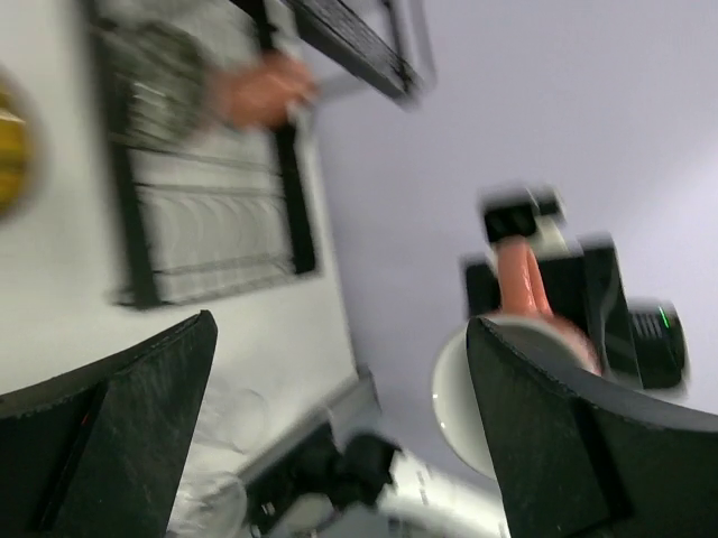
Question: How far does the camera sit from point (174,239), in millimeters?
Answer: ~479mm

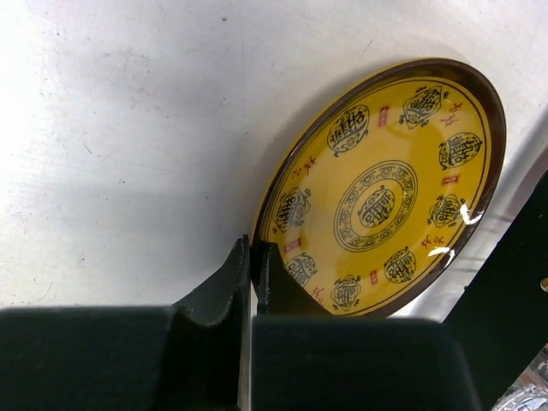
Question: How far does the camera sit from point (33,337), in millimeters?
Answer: ~32mm

